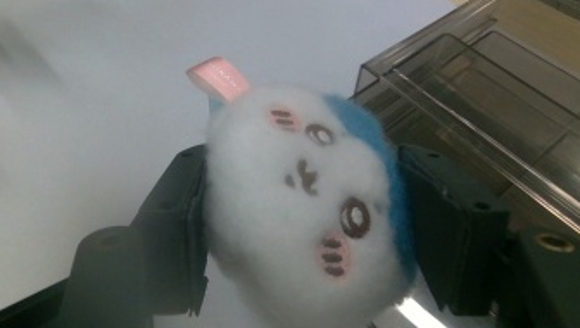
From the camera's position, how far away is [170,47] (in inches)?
13.10

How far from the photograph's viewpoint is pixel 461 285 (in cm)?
7.3

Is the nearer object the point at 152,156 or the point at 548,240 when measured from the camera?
the point at 548,240

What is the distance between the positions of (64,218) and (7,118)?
11.4 centimetres

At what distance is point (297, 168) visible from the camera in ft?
0.275

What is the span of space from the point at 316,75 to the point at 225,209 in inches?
9.98

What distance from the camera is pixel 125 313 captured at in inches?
1.93

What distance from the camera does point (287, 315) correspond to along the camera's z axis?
3.21 inches

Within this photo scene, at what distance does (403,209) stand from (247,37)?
29.0cm

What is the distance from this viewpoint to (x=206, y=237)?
0.083 m

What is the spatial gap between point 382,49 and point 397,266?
0.284 meters

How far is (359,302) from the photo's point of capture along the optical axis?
0.083 m

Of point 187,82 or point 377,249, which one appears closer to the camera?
point 377,249

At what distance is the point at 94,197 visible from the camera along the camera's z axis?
254 mm

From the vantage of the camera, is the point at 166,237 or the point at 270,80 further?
the point at 270,80

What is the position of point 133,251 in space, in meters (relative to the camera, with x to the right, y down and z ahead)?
(-0.026, 0.014, 0.061)

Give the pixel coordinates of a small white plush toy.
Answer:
(306, 208)

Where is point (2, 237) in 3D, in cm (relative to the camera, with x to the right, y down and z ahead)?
(-18.9, 4.8, 23.8)
